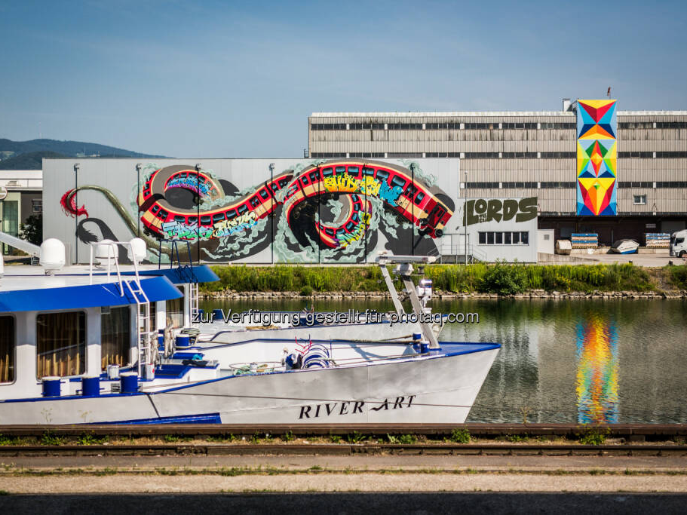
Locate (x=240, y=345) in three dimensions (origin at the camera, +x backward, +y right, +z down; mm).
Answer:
(-18761, -2902, 2497)

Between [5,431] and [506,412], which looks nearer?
[5,431]

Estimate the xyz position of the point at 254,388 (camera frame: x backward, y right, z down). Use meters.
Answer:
(-14.55, -1.95, 2.88)

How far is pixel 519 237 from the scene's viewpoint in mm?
59058

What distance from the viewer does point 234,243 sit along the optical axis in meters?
56.2

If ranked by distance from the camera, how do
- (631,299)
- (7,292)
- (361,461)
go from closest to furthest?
1. (361,461)
2. (7,292)
3. (631,299)

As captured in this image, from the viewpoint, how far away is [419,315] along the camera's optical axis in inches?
645

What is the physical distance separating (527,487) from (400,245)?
46860mm

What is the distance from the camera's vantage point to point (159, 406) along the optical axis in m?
14.1

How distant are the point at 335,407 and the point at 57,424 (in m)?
5.80

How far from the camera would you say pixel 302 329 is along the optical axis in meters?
21.0

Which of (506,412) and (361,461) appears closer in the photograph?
(361,461)

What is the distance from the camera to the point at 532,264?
191ft

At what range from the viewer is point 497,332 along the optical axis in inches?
1348

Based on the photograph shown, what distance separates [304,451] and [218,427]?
190 centimetres

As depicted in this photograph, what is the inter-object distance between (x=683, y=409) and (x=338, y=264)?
1501 inches

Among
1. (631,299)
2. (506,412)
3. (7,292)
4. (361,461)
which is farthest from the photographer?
(631,299)

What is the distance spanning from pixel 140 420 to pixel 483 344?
8278 millimetres

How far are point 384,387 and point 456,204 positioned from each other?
43537 millimetres

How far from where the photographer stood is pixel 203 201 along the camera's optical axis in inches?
2197

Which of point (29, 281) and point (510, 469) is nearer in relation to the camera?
point (510, 469)

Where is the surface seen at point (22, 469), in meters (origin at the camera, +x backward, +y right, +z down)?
(-10.82, -5.25, 3.46)

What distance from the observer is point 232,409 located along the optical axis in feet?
47.5
